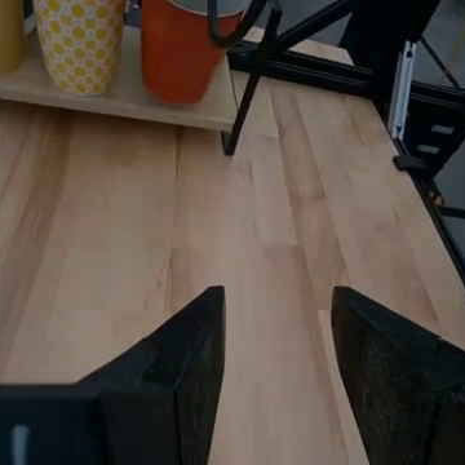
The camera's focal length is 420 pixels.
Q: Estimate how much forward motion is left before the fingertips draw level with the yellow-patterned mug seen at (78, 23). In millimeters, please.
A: 331mm
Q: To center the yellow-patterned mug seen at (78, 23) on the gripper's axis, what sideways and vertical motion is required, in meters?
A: left 0.169m / up 0.110m
